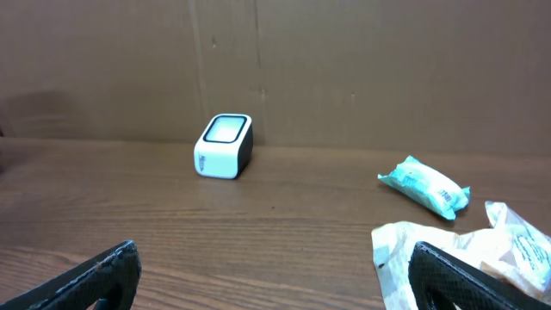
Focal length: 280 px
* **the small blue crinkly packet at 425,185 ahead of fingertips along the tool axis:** 0.272 m
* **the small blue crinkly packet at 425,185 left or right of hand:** Right
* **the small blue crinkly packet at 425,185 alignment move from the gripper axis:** 0.216 m right, 0.135 m down
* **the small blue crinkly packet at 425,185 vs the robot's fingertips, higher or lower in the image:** Higher
